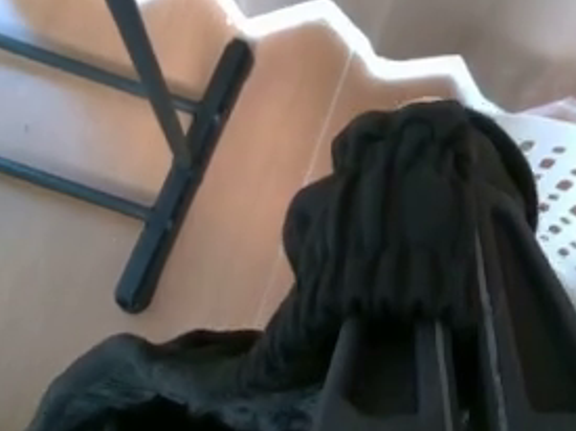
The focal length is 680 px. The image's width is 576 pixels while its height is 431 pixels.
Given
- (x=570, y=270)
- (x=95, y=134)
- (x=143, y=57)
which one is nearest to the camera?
(x=143, y=57)

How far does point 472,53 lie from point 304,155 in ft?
0.92

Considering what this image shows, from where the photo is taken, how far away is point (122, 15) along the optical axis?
605 millimetres

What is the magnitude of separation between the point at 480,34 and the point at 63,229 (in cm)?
61.6

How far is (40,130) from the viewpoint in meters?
1.00

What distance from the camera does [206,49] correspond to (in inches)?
40.93

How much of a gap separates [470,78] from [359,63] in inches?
6.67

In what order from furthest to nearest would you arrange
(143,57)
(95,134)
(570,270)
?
1. (95,134)
2. (570,270)
3. (143,57)

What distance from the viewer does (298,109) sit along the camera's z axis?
1010 millimetres

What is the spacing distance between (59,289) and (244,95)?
1.196 ft

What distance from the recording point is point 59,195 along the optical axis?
977 millimetres

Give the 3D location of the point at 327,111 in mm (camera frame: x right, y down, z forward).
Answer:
(63, -151, 1009)

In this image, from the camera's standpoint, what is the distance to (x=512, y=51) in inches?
34.30

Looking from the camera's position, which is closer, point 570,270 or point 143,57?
point 143,57

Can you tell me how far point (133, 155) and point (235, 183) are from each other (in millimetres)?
146

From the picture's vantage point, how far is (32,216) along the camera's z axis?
97.0 cm

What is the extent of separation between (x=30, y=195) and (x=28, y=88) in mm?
158

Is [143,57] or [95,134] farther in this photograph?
[95,134]

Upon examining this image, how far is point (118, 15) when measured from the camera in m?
0.60

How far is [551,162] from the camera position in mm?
704

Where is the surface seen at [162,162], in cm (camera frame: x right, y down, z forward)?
(-16.8, -7.3, 98.9)

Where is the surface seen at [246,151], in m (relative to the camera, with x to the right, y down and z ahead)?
(-0.054, -0.090, 0.991)
